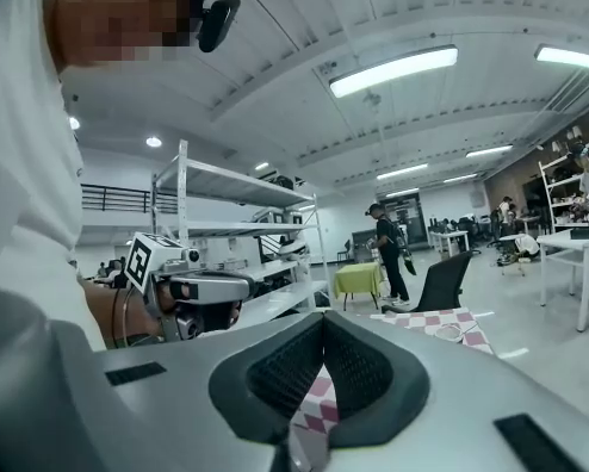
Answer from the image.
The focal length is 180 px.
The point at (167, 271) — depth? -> 0.22 metres.
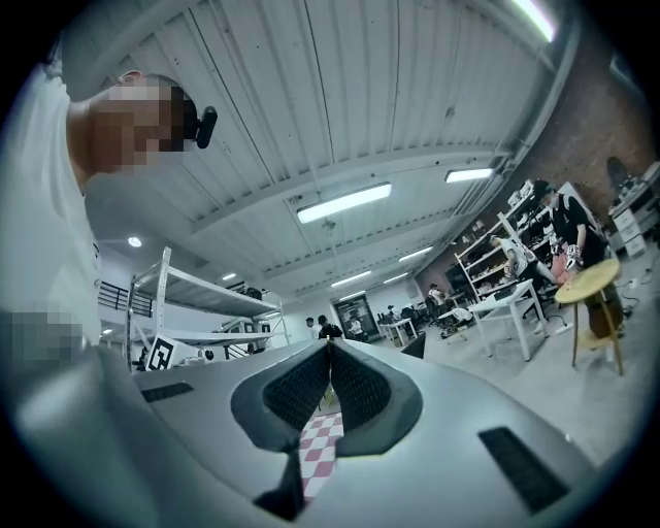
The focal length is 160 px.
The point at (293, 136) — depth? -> 1.25 metres.
